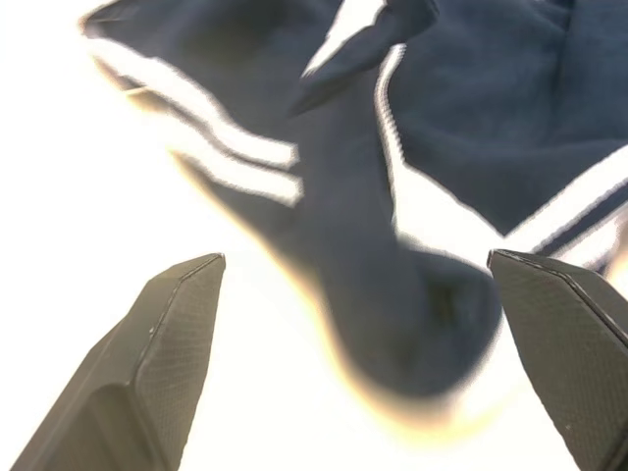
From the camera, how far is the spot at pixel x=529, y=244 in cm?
17.2 cm.

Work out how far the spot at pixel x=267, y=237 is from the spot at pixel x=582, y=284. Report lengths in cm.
16.1 cm.

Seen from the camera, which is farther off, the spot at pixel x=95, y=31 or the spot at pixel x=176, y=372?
The spot at pixel x=95, y=31.

